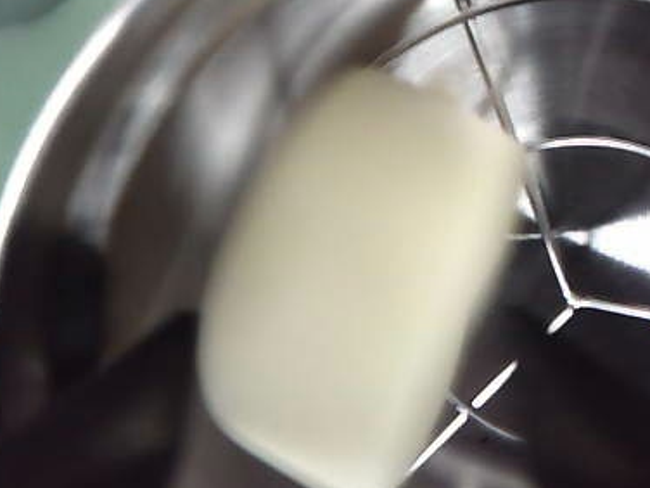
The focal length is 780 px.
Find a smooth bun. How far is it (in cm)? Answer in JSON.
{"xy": [362, 279], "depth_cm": 10.2}
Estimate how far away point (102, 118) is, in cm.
9.3
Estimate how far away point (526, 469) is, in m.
0.152
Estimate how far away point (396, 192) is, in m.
0.101
